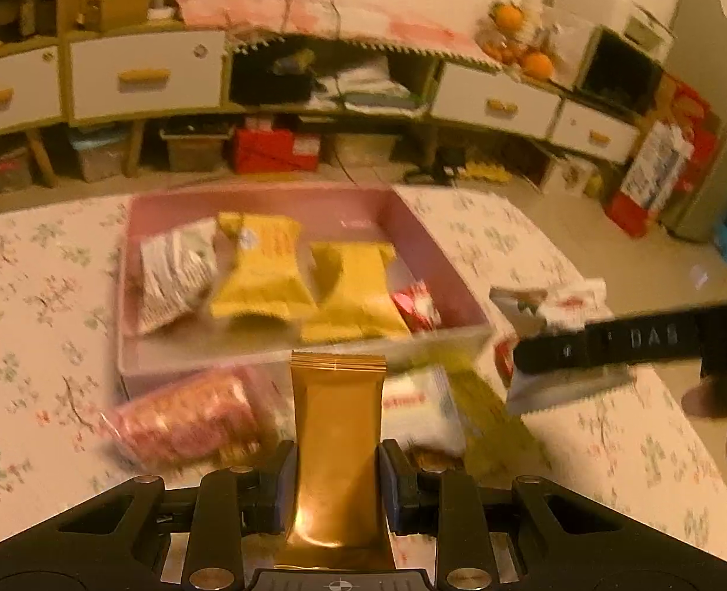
Q: Is the distance from the camera to the surface at (459, 460) smaller than the distance from the camera to the surface at (229, 303)? Answer yes or no.
A: Yes.
Q: Is the distance from the camera to the surface at (380, 217) smaller than the distance from the camera to the surface at (597, 213)? Answer yes or no.
A: Yes.
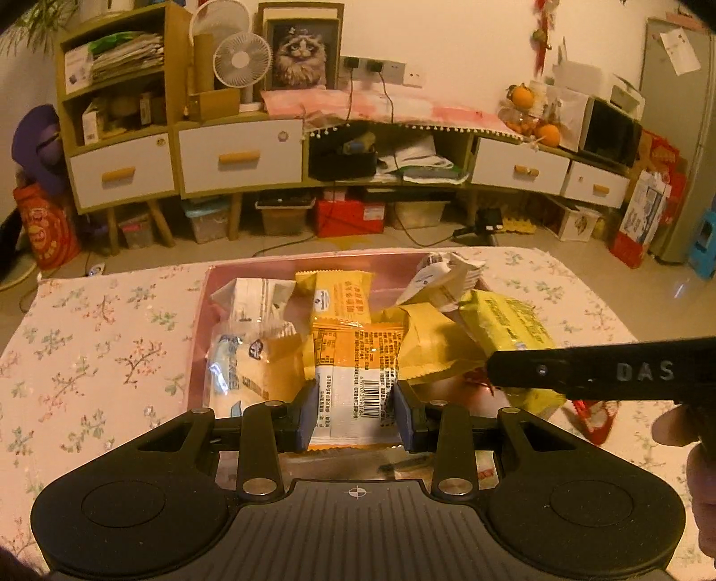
Q: Is the distance from the camera to the surface at (300, 236) smaller than the distance from the camera to the surface at (374, 152)? Answer yes or no.
A: No.
Q: Is the distance from the camera to the surface at (529, 82) smaller than the distance from the camera to the surface at (432, 432)? Answer yes or no.
A: No.
